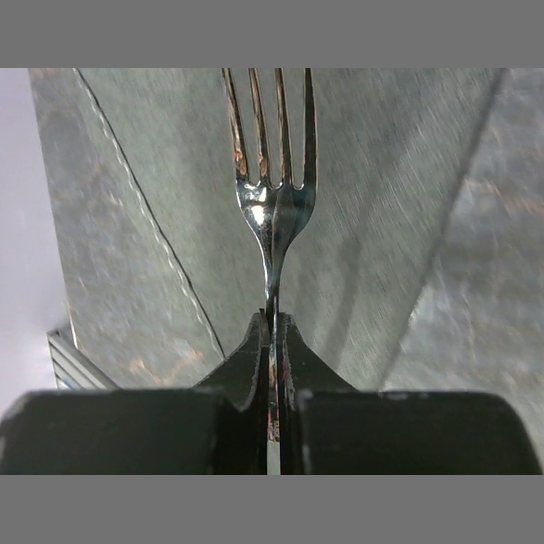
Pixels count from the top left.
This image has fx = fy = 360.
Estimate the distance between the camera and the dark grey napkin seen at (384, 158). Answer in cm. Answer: Estimated at 15.7 cm.
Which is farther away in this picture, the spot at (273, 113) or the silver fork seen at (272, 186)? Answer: The spot at (273, 113) is further.
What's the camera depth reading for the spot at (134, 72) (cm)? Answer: Depth: 24.3 cm.
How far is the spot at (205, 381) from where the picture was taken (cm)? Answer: 8.2 cm.
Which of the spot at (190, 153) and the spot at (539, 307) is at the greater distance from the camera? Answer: Probably the spot at (190, 153).
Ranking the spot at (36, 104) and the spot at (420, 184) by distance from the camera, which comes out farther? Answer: I'd go with the spot at (36, 104).
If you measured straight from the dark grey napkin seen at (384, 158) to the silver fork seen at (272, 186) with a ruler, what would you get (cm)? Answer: They're about 6.0 cm apart.
